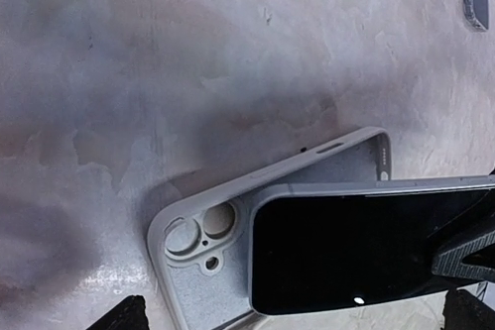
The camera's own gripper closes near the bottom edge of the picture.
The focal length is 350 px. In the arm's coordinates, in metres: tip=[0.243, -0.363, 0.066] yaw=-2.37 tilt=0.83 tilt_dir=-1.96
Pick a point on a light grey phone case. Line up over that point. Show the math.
Light grey phone case: pixel (196, 247)
Where the gripper would land: (193, 253)
Gap right in the image ≈ 0.002 m
Gap up in the image ≈ 0.002 m
Image right, in the arm's axes = (cos(yaw), sin(yaw)) = (cos(-2.37), sin(-2.37)) = (-0.717, -0.697)
Image up, in the arm's axes = (-sin(yaw), cos(yaw)) = (0.697, -0.717)
Move = gap right * image right + gap up * image up = 0.002 * (-0.717, -0.697) + 0.002 * (0.697, -0.717) = (0.000, -0.003) m
Target = tip + move = (0.243, -0.363) + (0.000, -0.003) = (0.243, -0.366) m
Length of the move = sqrt(0.000^2 + (-0.003)^2) = 0.003 m
Already lined up (within 0.02 m)? 0.003 < 0.02, so yes
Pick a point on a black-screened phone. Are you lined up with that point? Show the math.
Black-screened phone: pixel (370, 242)
Where the gripper would land: (193, 253)
Gap right in the image ≈ 0.051 m
Gap up in the image ≈ 0.004 m
Image right, in the arm's axes = (cos(yaw), sin(yaw)) = (cos(-2.37), sin(-2.37)) = (-0.717, -0.697)
Image up, in the arm's axes = (-sin(yaw), cos(yaw)) = (0.697, -0.717)
Move = gap right * image right + gap up * image up = 0.051 * (-0.717, -0.697) + 0.004 * (0.697, -0.717) = (-0.034, -0.038) m
Target = tip + move = (0.243, -0.363) + (-0.034, -0.038) = (0.209, -0.401) m
Length of the move = sqrt((-0.034)^2 + (-0.038)^2) = 0.051 m
Lined up (within 0.02 m)? 0.051 >= 0.02, so no
